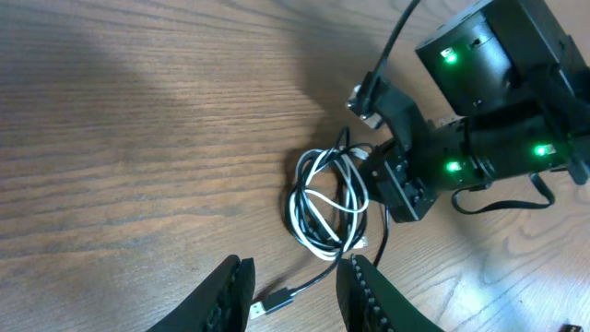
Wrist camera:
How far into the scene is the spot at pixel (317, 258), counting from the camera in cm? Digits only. 31.9
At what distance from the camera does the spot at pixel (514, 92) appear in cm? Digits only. 18.9
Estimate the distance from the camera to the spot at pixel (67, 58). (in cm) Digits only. 24.0
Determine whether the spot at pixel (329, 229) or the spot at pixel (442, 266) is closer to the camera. spot at pixel (329, 229)
